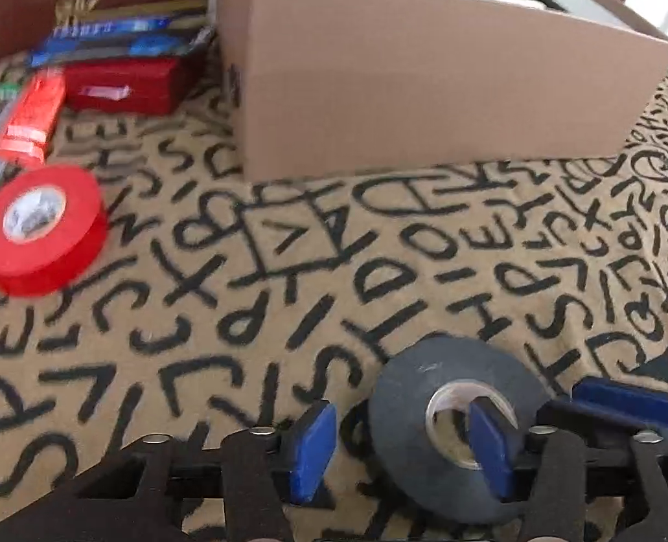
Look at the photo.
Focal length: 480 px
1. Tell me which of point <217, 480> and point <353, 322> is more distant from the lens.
Farther: point <353, 322>
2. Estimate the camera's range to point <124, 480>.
Its depth is about 8.4 centimetres.
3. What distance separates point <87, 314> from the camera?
The camera is 19.5 centimetres from point <87, 314>.
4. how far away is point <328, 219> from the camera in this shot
That's 25.4 centimetres.
